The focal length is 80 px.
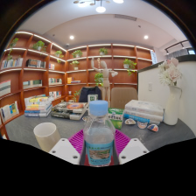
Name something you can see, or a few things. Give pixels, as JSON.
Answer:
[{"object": "water bottle", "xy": [99, 134]}, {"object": "grey table", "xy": [22, 131]}]

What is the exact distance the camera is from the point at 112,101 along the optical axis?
105.7 centimetres

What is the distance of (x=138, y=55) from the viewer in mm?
2057

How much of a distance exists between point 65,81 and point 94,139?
269.6 centimetres

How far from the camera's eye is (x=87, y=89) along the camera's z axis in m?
1.09

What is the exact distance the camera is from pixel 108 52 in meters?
2.22

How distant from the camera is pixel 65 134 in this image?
0.908 ft

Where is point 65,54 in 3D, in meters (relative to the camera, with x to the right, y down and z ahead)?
(-1.166, -1.543, 2.250)

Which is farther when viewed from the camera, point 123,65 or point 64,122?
point 123,65

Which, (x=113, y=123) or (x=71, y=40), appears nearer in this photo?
(x=113, y=123)

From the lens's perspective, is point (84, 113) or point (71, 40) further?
point (71, 40)

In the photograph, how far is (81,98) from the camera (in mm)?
1089

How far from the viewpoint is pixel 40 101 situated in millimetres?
454

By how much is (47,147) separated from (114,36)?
8.569ft

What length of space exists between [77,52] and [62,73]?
0.93 meters

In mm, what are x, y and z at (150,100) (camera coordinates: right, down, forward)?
(645, 32, 778)

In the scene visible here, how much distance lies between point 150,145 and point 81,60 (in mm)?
2753

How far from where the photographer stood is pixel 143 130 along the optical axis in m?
0.29
